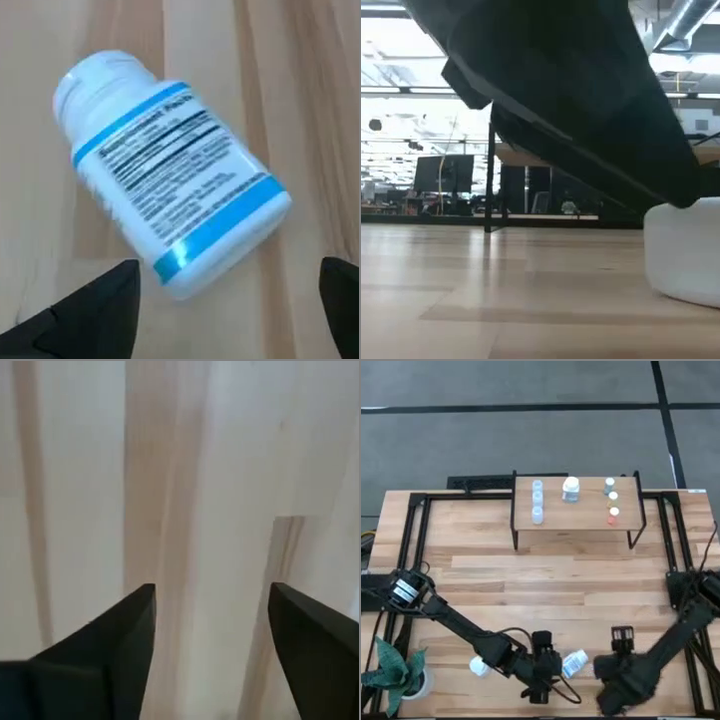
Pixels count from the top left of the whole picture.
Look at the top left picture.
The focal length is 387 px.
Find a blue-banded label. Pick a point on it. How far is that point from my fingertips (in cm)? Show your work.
Where the fingertips would meet: pixel (230, 276), depth ~ 11.0 cm
Blue-banded label: pixel (166, 181), depth ~ 11.3 cm
Forward = object depth - fingertip depth = 11.3 - 11.0 = 0.3 cm
Right of the fingertips ~ -1.8 cm
Down from the fingertips ~ -2.7 cm
Total distance = sqrt(forward**2 + right**2 + down**2) = sqrt(0.3**2 + (-1.8)**2 + (-2.7)**2) = 3.3 cm
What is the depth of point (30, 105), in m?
0.172
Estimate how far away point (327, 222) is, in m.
0.152
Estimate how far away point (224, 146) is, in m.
0.119
